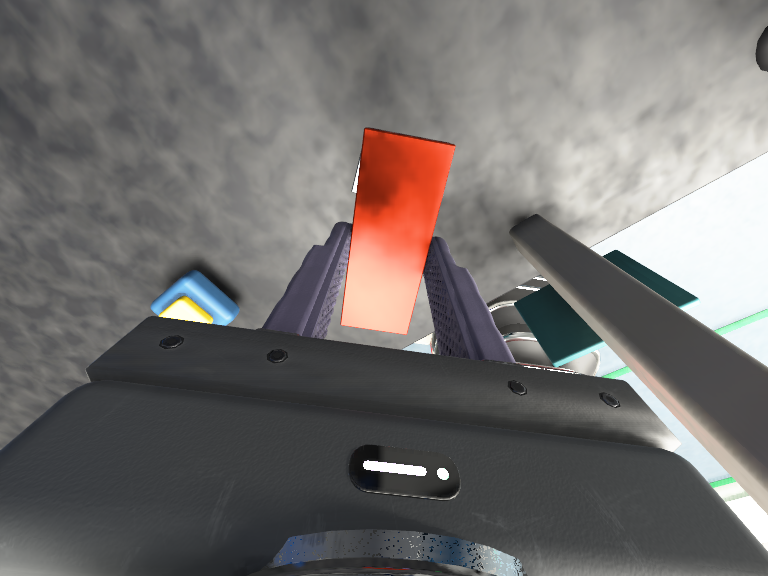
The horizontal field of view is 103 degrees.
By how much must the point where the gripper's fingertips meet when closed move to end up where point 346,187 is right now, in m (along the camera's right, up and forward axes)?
(-0.057, 0.118, 0.238)

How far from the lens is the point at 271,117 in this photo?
0.402 metres

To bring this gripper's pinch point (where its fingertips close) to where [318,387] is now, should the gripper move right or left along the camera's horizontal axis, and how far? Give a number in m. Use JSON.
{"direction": "left", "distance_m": 0.017}

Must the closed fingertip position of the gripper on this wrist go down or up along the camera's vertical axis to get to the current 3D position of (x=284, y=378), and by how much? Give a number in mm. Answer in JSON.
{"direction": "down", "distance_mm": 48}

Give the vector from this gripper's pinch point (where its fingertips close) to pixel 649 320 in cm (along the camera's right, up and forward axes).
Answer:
(20.4, -5.3, 3.2)

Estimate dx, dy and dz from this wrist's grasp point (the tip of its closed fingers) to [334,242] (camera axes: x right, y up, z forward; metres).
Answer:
(-0.030, -0.004, -0.042)

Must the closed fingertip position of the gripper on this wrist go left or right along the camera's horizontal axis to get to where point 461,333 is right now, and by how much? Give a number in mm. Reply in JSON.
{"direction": "right", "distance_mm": 25}

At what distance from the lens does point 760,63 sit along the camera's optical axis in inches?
14.28

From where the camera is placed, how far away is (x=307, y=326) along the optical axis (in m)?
0.101

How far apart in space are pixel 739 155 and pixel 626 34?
0.782 feet

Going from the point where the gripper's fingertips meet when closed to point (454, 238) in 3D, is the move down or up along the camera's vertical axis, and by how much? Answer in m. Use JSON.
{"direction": "up", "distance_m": 0.049}

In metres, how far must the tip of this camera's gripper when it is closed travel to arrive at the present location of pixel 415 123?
0.274

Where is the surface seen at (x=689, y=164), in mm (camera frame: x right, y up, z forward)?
(420, 170, 421)

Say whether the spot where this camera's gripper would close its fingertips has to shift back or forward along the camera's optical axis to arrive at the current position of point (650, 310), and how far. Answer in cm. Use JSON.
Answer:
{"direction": "forward", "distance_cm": 3.7}

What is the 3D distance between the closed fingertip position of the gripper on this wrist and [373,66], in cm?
29.4

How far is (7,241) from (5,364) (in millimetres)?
319

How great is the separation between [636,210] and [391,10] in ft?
1.410

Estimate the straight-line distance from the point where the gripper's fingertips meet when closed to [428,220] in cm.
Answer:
3.5

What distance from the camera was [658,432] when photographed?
7.0cm

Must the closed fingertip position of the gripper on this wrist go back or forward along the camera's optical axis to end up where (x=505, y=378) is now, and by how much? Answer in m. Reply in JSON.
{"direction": "back", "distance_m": 0.129}
